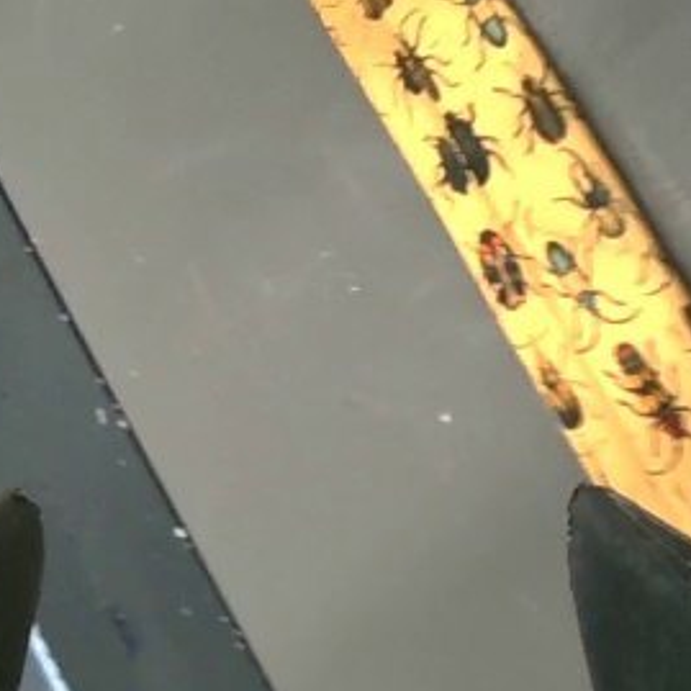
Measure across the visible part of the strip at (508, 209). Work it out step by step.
Actual size ≈ 5.4 cm
Edge pixels: (454, 245), (601, 150)
Size in pixels = √((601 - 454)² + (245 - 150)²) = 175 px
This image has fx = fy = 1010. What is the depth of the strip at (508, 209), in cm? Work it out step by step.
Distance from the camera = focal length × actual size / size in pixels = 1010 × 5.4 / 175 = 31.2 cm
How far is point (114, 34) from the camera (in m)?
0.407
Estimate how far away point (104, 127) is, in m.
0.416
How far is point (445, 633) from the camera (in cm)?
34.3
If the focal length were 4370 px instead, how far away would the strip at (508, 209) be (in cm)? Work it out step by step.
Distance from the camera = focal length × actual size / size in pixels = 4370 × 5.4 / 175 = 134.8 cm
